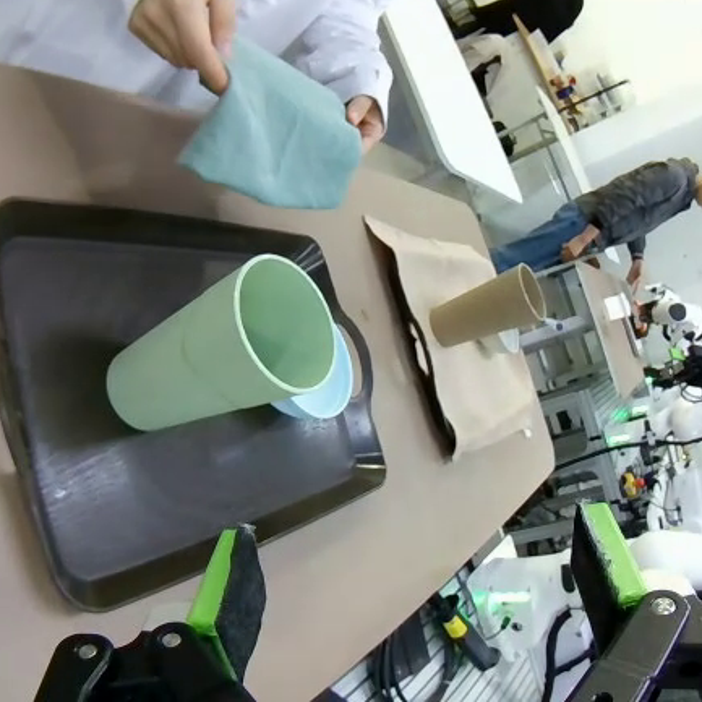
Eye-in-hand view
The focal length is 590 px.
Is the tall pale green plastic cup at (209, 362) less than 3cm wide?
No
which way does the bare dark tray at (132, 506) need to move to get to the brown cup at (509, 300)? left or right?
Right
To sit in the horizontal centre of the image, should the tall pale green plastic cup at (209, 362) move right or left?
Right
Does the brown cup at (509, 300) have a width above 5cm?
Yes
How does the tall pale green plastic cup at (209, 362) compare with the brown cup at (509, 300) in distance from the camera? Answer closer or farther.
Closer
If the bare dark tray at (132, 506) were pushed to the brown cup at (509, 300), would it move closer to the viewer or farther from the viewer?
Farther
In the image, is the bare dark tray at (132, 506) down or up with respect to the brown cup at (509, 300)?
Down
